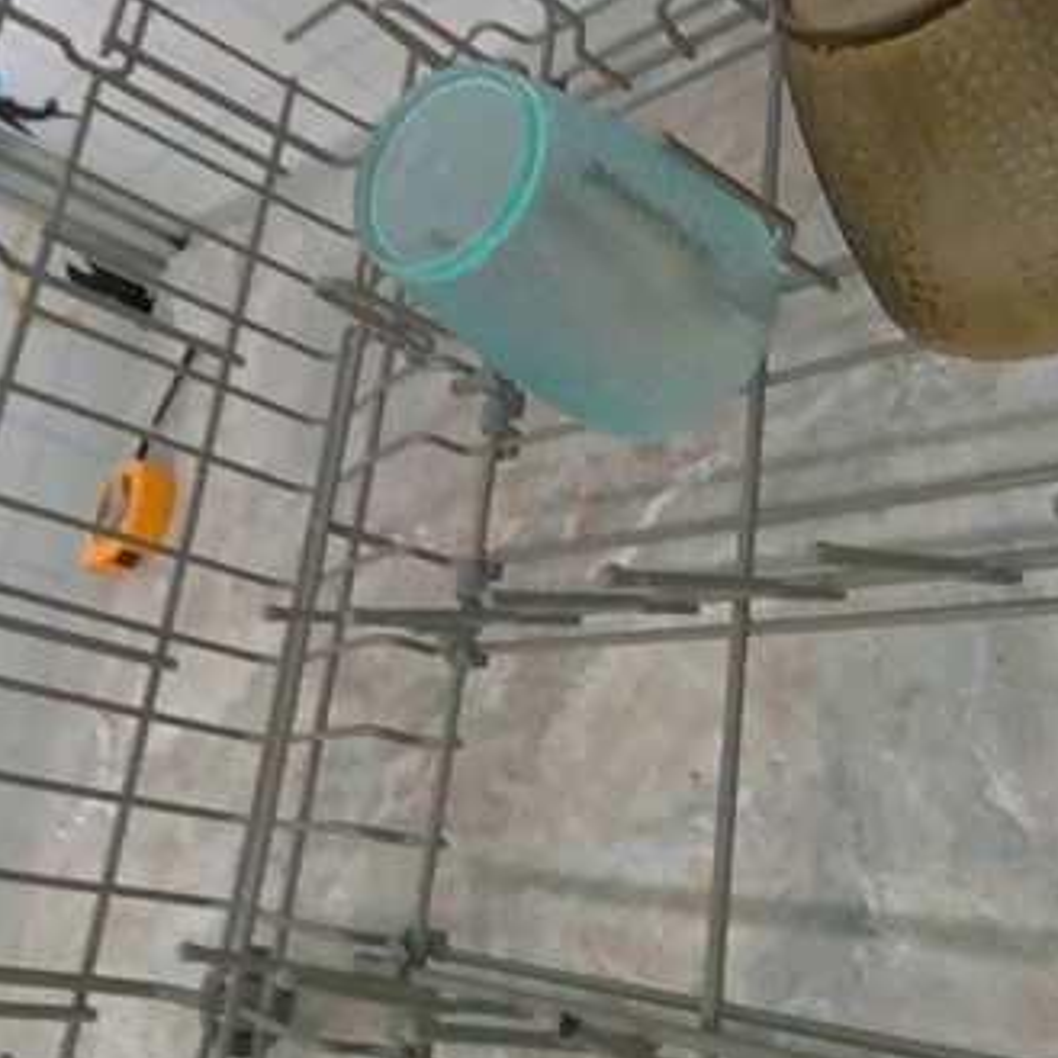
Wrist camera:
[request] Looking at the teal cup located at column 570, row 255, how wide is it? Answer in cm. Number only.
[reply] 6.8
[request] Quick one: depth of the amber cup located at column 1004, row 104? Answer in cm. Number only.
[reply] 21.6
[request] In the real world, how long is the teal cup located at column 570, row 255? Answer in cm. Number only.
[reply] 11.6
[request] what depth is the teal cup located at column 570, row 255 at
Answer in cm. Number only.
[reply] 28.4
[request] In three-dimensional space, how far apart are the amber cup located at column 1004, row 104 and the teal cup located at column 570, row 255? Answer in cm. Number only.
[reply] 9.9
